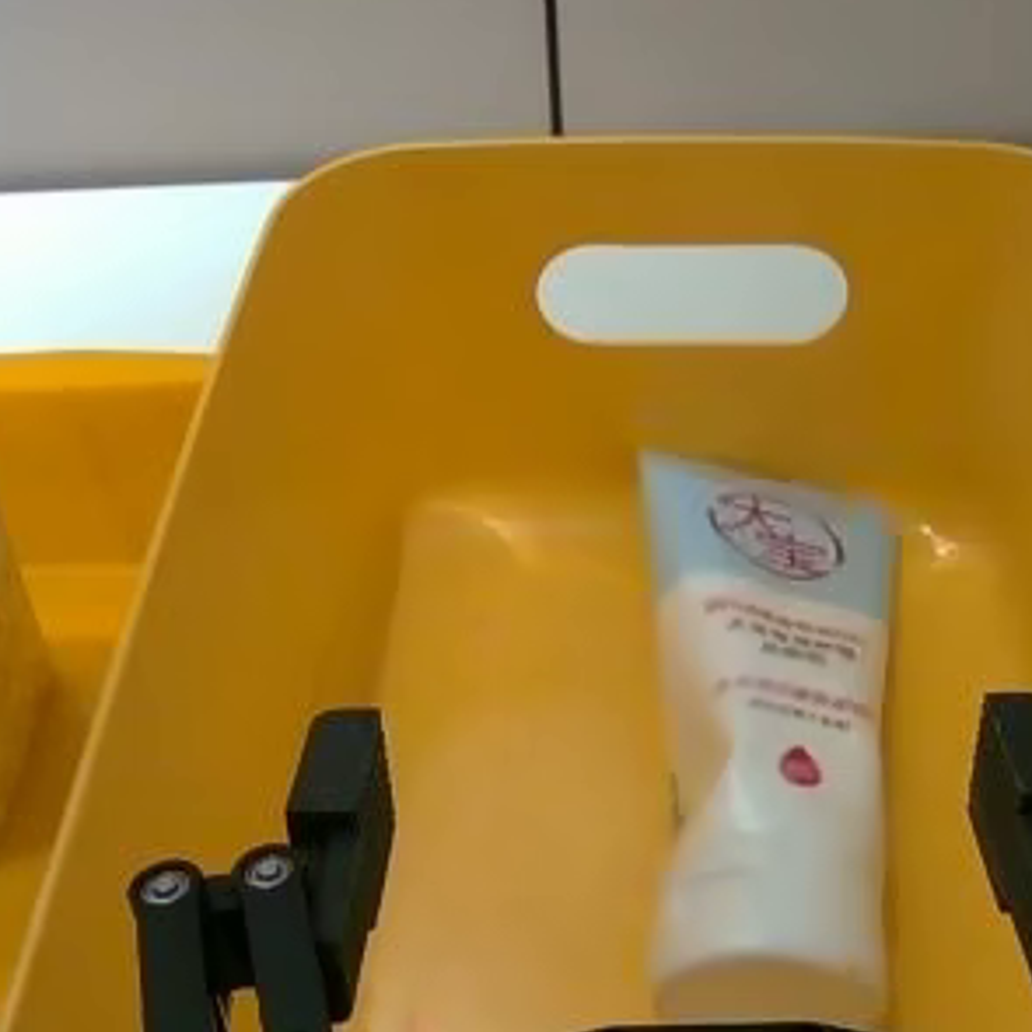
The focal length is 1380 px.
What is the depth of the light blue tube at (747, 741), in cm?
34.2
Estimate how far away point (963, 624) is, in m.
0.394
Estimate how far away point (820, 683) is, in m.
0.339
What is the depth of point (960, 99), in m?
0.520
